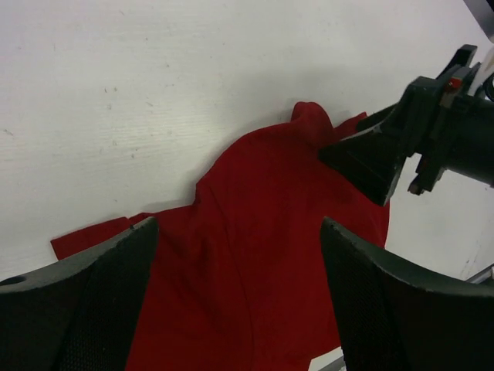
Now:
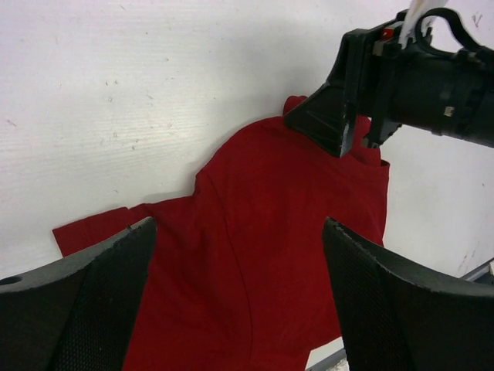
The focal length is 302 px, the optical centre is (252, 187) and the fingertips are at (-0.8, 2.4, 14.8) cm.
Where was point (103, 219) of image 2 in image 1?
[103, 229]
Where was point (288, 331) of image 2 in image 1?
[289, 342]
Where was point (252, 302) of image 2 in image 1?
[253, 312]
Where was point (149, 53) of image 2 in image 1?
[149, 59]
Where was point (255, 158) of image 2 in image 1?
[257, 166]
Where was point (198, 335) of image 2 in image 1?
[198, 344]
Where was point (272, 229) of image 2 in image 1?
[273, 238]
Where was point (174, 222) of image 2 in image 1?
[174, 232]
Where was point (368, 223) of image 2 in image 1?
[370, 230]
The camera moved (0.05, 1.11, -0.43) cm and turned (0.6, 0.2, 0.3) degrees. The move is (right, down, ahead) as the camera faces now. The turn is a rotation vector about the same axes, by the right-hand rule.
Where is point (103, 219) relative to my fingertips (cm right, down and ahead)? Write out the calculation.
Same point in image 1: (103, 229)
Lens distortion: small
Without the rotation = (103, 229) rotated by (-0.6, -0.2, -0.3) degrees = (102, 233)
Shift in y = 233 − 219 = 14 px
Pixels from centre = 233 − 187 = 46 px
Depth = (focal length × move down − pixels from centre × move ahead) ÷ shift = (302 × 1.11 − 46 × (-0.43)) ÷ 14 = (335.22 − (-19.78)) ÷ 14 = 355 ÷ 14 = 25.4 cm
Right of the camera = (x − centre x) × depth ÷ focal length = (103 − 252) × 25.4 ÷ 302 = -12.5 cm
Down from the camera = (y − centre y) × depth ÷ focal length = (219 − 187) × 25.4 ÷ 302 = 2.7 cm
From the fingertips = (right, down, depth) − fingertips = (-12.5, 2.7, 25.4) − (-0.8, 2.4, 14.8) = (-11.7, 0.3, 10.6) cm
Would the fingertips close on that exact spot? no
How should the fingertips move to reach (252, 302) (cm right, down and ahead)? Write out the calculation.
Same point in image 1: (253, 312)
Lens distortion: small
Without the rotation = (253, 312) rotated by (-0.6, -0.2, -0.3) degrees = (253, 316)
Shift in y = 316 − 302 = 14 px
Pixels from centre = 316 − 187 = 129 px
Depth = (focal length × move down − pixels from centre × move ahead) ÷ shift = (302 × 1.11 − 129 × (-0.43)) ÷ 14 = (335.22 − (-55.47)) ÷ 14 = 390.69 ÷ 14 = 27.9 cm
Right of the camera = (x − centre x) × depth ÷ focal length = (252 − 252) × 27.9 ÷ 302 = 0.0 cm
Down from the camera = (y − centre y) × depth ÷ focal length = (302 − 187) × 27.9 ÷ 302 = 10.6 cm
From the fingertips = (right, down, depth) − fingertips = (0.0, 10.6, 27.9) − (-0.8, 2.4, 14.8) = (0.8, 8.2, 13.1) cm
Would the fingertips close on that exact spot? no
